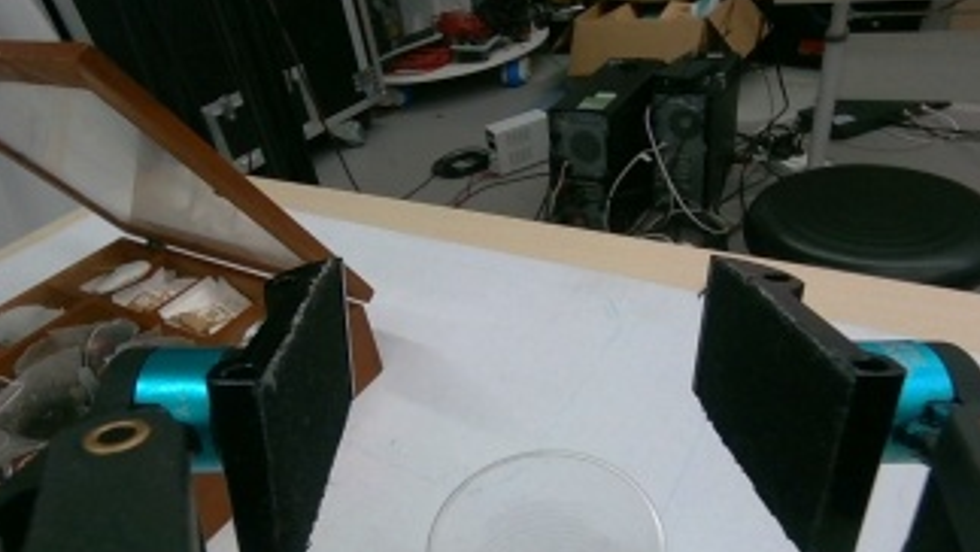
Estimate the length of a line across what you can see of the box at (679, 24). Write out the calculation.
Physical size ≈ 68.4 cm
Edge pixels: (573, 37), (760, 15)
Apparent size = √((760 - 573)² + (37 - 15)²) = 188 px
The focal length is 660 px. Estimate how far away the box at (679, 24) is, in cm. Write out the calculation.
Depth = focal length × physical size / apparent size = 660 × 68.4 / 188 = 240.1 cm
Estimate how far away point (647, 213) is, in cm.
181.3
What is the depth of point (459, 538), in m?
0.21
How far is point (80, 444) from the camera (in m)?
0.07
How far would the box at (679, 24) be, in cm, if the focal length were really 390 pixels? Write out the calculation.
Depth = focal length × physical size / apparent size = 390 × 68.4 / 188 = 141.9 cm
